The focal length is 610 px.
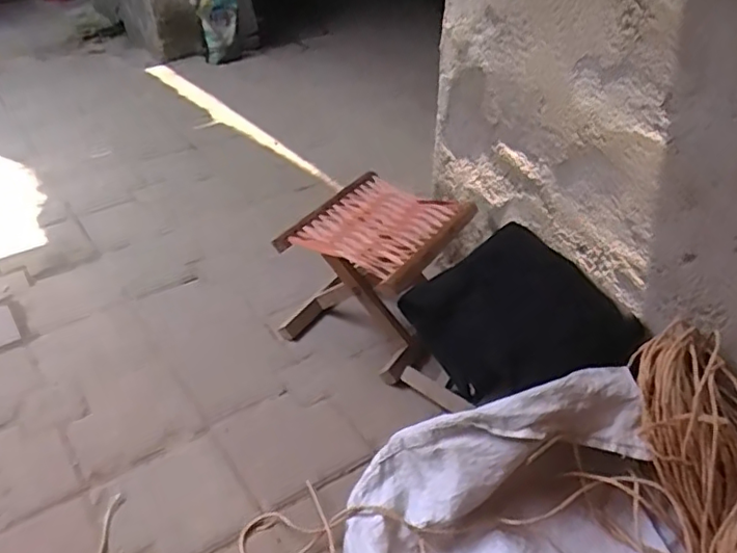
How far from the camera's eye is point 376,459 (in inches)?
36.78

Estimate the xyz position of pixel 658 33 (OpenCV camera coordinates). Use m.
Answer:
(0.397, -0.332, 0.841)

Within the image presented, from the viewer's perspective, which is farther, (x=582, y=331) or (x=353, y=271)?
(x=353, y=271)

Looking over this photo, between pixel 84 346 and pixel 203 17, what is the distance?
188.4cm

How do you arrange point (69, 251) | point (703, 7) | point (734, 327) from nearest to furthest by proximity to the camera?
point (703, 7)
point (734, 327)
point (69, 251)

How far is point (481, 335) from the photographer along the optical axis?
3.129ft

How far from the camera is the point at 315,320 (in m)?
1.261

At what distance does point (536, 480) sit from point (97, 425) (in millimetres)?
726

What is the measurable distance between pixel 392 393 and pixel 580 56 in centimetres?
64.3

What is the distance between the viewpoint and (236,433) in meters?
1.042

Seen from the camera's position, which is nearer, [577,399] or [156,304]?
[577,399]

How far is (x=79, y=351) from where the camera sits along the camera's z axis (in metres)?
1.237

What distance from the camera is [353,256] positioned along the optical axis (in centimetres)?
108.5

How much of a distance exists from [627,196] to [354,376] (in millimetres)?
567

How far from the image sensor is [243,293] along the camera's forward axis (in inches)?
53.75

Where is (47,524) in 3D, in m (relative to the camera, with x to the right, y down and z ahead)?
(-0.470, 0.363, 0.900)

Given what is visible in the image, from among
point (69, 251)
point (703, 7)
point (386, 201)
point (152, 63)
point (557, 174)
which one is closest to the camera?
point (703, 7)

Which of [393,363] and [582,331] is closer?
[582,331]

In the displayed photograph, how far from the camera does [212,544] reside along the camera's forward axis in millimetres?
868

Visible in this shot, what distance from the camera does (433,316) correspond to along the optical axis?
976 millimetres

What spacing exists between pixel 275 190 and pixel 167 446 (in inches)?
33.10

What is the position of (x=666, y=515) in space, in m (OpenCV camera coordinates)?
(0.437, 0.349, 0.899)

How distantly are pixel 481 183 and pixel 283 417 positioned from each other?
1.963 feet
